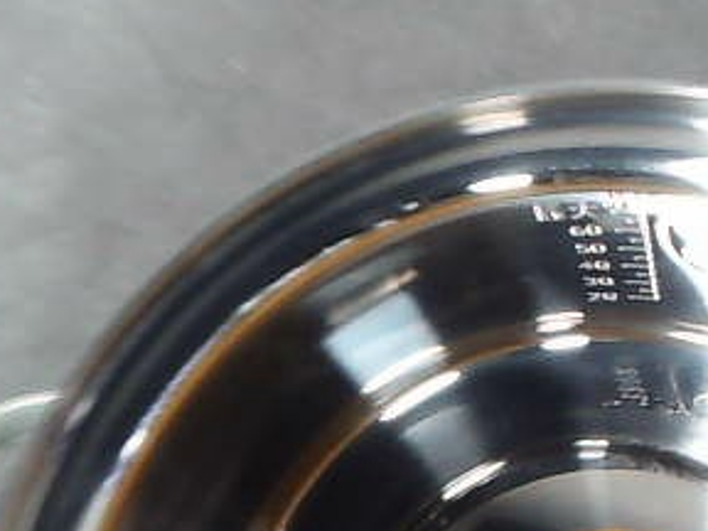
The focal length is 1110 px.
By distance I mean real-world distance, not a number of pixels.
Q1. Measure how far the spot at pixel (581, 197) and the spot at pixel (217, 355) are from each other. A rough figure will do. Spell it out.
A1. eighty-nine millimetres

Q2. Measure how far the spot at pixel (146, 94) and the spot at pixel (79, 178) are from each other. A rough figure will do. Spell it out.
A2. forty-six millimetres

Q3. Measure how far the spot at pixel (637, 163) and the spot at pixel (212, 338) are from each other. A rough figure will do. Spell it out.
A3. one hundred one millimetres

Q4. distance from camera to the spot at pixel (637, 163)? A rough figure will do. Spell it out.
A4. two hundred thirty-seven millimetres

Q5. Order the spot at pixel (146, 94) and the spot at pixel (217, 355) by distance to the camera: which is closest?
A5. the spot at pixel (217, 355)

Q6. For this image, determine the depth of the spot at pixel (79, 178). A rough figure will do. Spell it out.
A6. four hundred sixty-five millimetres

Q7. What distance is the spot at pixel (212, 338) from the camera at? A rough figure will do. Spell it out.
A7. two hundred fifty-three millimetres

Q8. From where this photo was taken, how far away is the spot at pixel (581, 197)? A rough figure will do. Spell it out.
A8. two hundred forty-six millimetres

